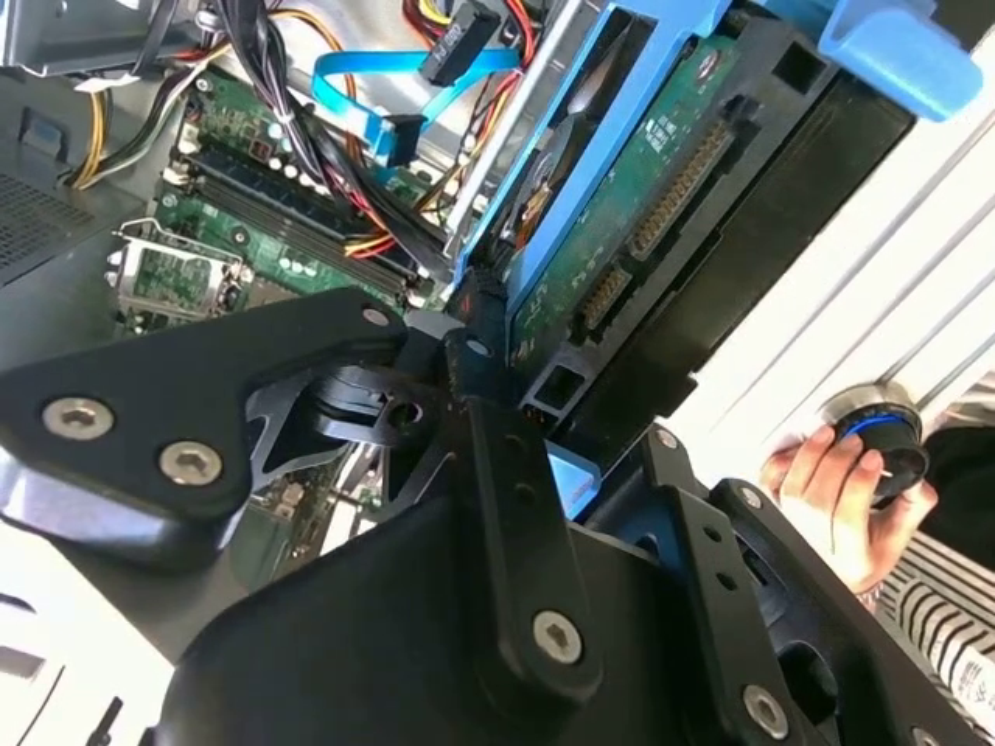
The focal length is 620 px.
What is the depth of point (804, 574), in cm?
10.1
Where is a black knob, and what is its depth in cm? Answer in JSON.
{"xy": [890, 428], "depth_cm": 41.4}
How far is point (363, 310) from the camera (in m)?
0.109
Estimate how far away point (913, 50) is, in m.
0.081
